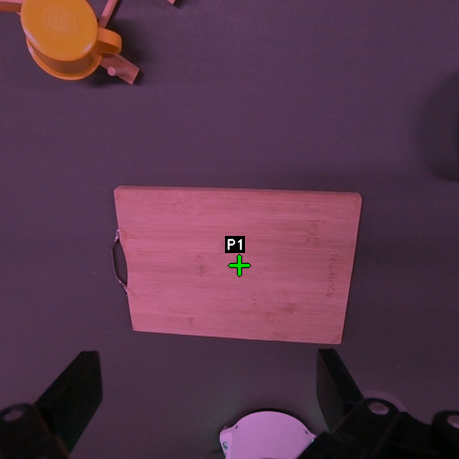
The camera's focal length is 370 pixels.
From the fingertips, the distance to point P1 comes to thirty-seven centimetres.
